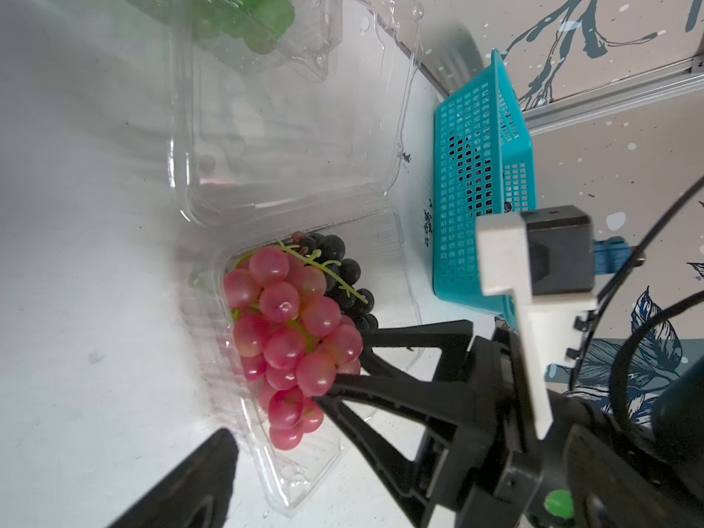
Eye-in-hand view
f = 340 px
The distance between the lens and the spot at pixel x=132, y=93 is 0.19 m.
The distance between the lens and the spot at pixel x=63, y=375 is 0.16 m.
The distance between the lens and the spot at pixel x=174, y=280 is 0.20 m.
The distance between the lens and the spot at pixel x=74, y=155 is 0.17 m.
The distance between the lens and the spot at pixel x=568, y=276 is 0.12 m.
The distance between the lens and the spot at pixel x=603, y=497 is 0.07 m.
